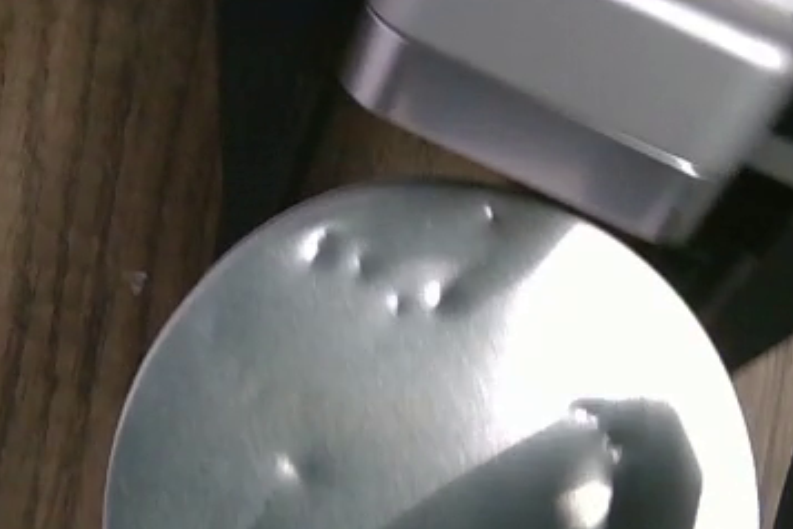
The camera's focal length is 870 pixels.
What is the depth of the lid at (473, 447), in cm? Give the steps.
True size ≈ 7.7 cm
Edge pixels: (114, 447), (749, 447)
Size in the image = 749 - 114 = 635 px
Distance from the camera = focal length · true size / size in the image = 870 · 7.7 / 635 = 10.5 cm
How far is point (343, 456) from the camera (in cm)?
10.4
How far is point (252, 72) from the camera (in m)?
0.145
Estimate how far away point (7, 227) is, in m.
0.208
